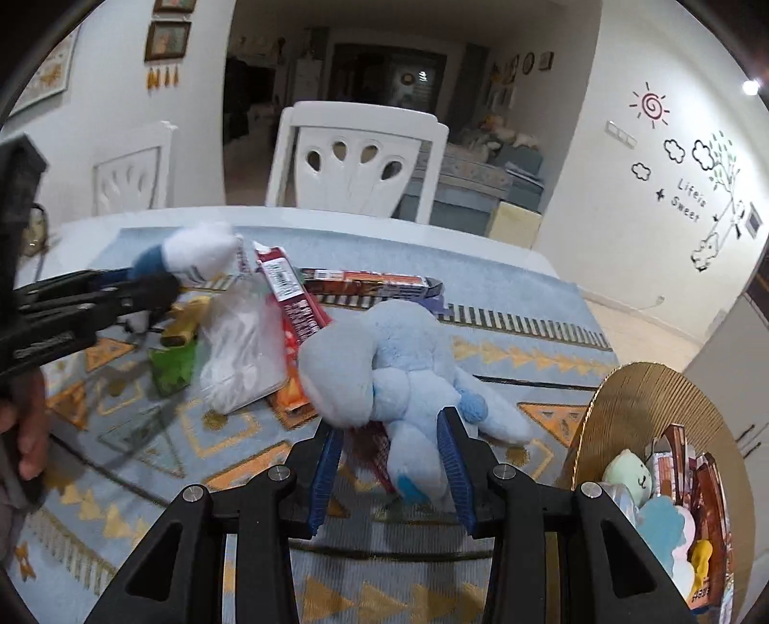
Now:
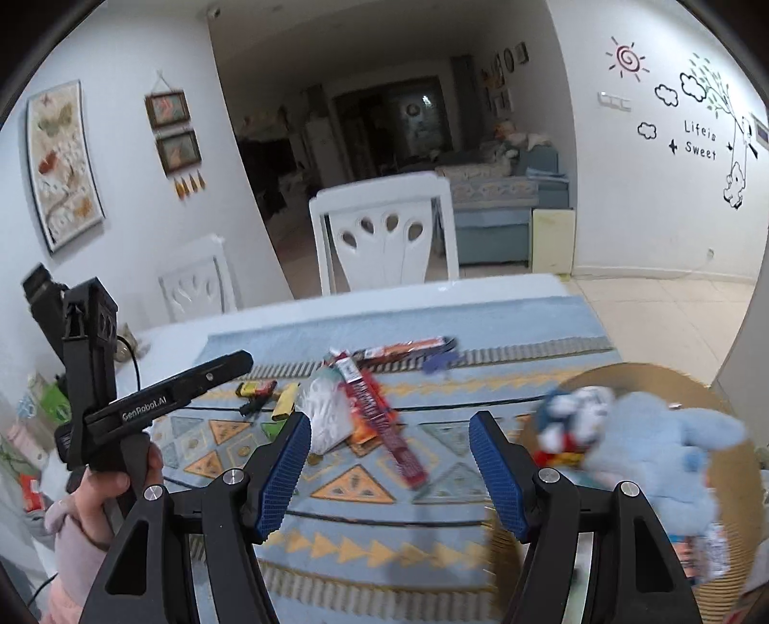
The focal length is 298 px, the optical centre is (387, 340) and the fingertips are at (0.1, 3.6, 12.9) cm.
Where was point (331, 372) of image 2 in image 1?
[258, 282]
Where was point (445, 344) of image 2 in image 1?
[428, 287]
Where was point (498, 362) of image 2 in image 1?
[491, 328]
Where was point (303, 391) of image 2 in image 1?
[215, 308]
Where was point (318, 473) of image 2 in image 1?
[220, 444]
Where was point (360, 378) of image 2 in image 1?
[299, 295]
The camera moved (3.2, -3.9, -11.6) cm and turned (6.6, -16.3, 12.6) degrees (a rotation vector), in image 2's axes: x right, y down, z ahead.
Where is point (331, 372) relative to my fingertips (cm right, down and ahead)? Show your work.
Same point in image 1: (258, 282)
Lens distortion: small
Corrected for the turn = (258, 282) rotated by (-6.6, 16.3, -12.6) degrees = (345, 338)
Disparity in y = 338 - 372 = -34 px
Pixels from centre = 338 - 340 = -2 px
Depth = (focal length * move down - pixels from centre * move ahead) / disparity = (298 * (-3.9) - (-2) * (-11.6)) / (-34) = (-1162.2 - 23.2) / (-34) = -1185.4 / (-34) = 34.9 cm
Right of the camera = (x - centre x) * depth / focal length = (331 - 387) * 34.9 / 298 = -6.6 cm
Down from the camera = (y - centre y) * depth / focal length = (372 - 340) * 34.9 / 298 = 3.7 cm
From the fingertips = (right, down, depth) - fingertips = (-6.6, 3.7, 34.9) - (0.1, 3.6, 12.9) = (-6.7, 0.1, 22.0) cm
Is that point where the fingertips would close? no
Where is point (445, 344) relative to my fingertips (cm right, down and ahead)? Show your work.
Same point in image 1: (428, 287)
Lens distortion: small
Corrected for the turn = (428, 287) rotated by (-6.6, 16.3, -12.6) degrees = (508, 301)
Disparity in x = 508 - 445 = 63 px
Pixels from centre = 508 - 387 = 121 px
Depth = (focal length * move right - pixels from centre * move ahead) / disparity = (298 * 3.2 - 121 * (-11.6)) / 63 = (953.6 - (-1403.6)) / 63 = 2357.2 / 63 = 37.4 cm
Right of the camera = (x - centre x) * depth / focal length = (445 - 387) * 37.4 / 298 = 7.3 cm
Down from the camera = (y - centre y) * depth / focal length = (344 - 340) * 37.4 / 298 = 0.5 cm
From the fingertips = (right, down, depth) - fingertips = (7.3, 0.5, 37.4) - (0.1, 3.6, 12.9) = (7.2, -3.1, 24.5) cm
Is that point where the fingertips would close? no
